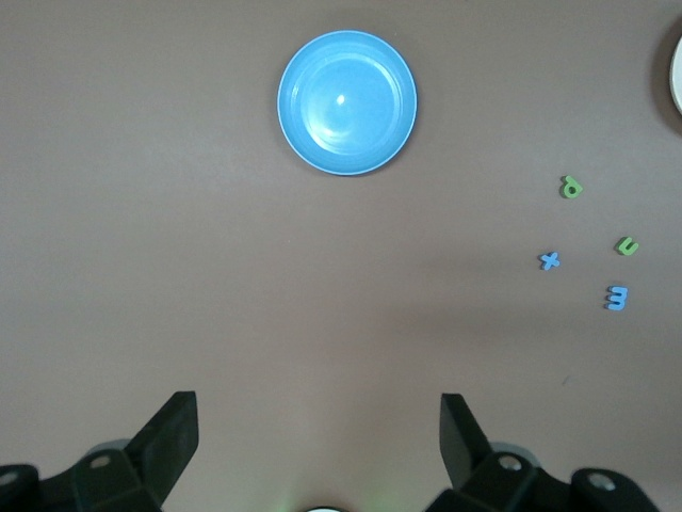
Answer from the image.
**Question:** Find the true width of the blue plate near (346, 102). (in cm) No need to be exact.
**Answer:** 20 cm

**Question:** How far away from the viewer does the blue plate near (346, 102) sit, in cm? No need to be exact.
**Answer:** 61 cm

